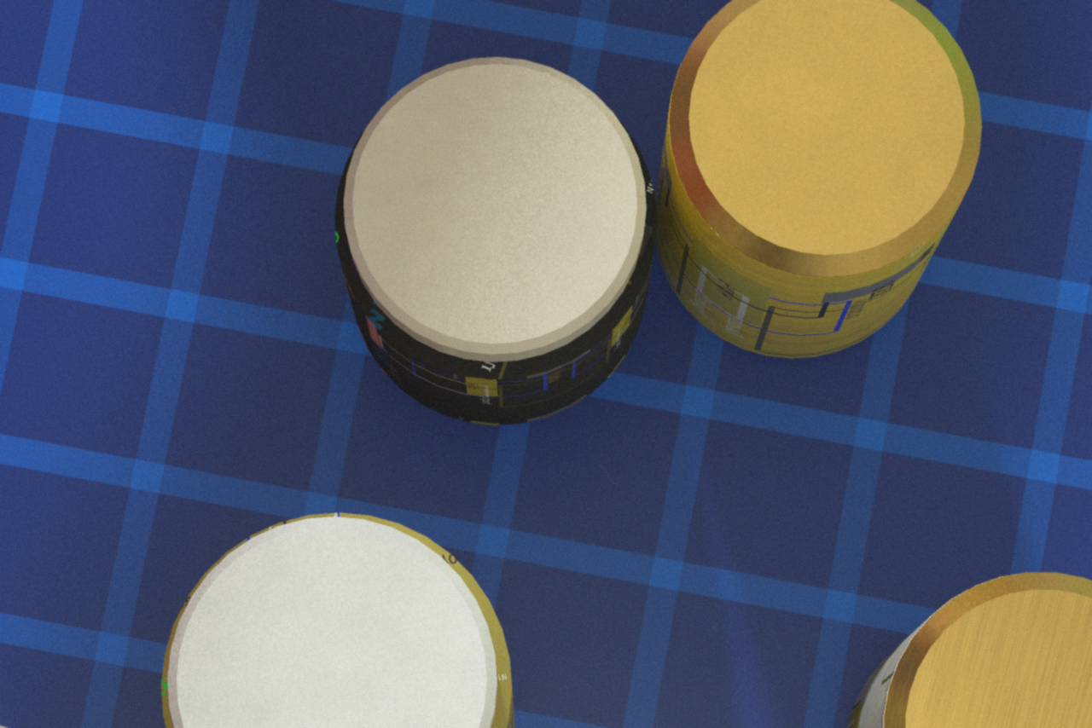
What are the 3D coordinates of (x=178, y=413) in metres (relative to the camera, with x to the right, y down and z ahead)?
(-0.087, 0.012, 0.978)

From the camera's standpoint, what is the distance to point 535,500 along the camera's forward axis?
0.97 metres

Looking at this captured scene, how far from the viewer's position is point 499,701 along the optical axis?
835 millimetres

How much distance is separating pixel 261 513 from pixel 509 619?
0.210 ft

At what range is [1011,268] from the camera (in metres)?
0.98

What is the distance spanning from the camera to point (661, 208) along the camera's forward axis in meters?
0.93

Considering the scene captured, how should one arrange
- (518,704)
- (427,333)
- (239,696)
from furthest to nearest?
(518,704) > (427,333) > (239,696)

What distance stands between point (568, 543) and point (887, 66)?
164 millimetres

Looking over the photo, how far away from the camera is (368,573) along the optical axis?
0.82 metres

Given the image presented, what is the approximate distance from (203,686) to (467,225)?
12.5cm

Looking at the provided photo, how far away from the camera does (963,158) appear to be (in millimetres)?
864

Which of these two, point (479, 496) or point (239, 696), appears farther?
point (479, 496)

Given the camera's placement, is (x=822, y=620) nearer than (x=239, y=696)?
No

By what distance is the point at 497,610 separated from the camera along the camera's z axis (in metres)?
0.97

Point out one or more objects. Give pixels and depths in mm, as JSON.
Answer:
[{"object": "can", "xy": [812, 168], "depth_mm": 863}]

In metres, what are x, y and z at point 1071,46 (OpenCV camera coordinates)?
(0.127, -0.077, 0.992)

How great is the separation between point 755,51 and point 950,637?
5.11 inches

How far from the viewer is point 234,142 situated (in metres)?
0.99
